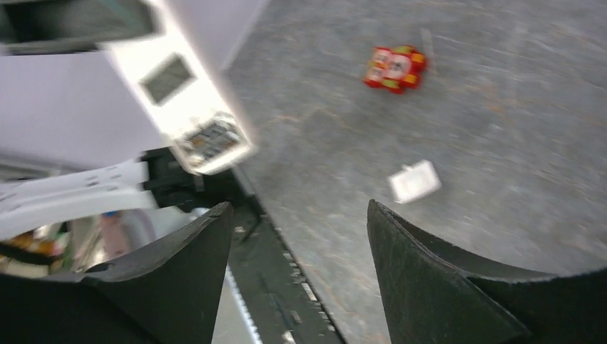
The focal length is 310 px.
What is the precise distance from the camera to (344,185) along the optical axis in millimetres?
406

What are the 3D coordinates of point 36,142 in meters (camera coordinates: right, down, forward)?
(-0.548, -0.062, 0.631)

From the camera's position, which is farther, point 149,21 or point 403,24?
point 403,24

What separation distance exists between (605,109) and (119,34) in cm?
36.6

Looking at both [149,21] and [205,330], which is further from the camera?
[149,21]

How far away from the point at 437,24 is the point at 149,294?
412 millimetres

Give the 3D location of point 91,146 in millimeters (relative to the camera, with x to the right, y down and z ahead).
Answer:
(-478, -59, 698)

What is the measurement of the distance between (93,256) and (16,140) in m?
0.321

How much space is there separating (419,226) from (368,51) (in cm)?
24.4

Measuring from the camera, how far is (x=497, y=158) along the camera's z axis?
0.984 feet

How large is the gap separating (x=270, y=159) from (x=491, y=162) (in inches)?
12.33

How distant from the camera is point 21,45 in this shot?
16.8 cm

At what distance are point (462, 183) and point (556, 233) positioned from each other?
8.5 centimetres

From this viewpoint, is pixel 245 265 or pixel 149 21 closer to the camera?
pixel 149 21

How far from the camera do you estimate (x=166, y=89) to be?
0.183 metres

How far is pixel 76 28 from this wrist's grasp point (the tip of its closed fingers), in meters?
0.158

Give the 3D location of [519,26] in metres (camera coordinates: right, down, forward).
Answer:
(0.220, -0.147, 0.310)

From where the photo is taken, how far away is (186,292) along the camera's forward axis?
90 millimetres

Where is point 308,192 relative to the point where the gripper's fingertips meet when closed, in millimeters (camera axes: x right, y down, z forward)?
(11, 11, 291)

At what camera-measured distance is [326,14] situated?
1.608 ft

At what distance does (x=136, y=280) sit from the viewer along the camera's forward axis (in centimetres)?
6.3

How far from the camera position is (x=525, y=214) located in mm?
277

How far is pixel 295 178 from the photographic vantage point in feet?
1.521

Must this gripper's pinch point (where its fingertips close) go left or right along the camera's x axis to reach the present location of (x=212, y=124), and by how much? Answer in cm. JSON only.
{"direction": "left", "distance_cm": 5.2}

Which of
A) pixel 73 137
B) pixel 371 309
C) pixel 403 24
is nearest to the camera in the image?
pixel 371 309

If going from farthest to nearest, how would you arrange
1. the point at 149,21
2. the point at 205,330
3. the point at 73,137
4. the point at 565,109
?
the point at 73,137 > the point at 565,109 > the point at 149,21 > the point at 205,330

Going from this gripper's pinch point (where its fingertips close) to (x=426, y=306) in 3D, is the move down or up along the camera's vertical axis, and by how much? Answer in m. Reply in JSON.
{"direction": "down", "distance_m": 0.017}
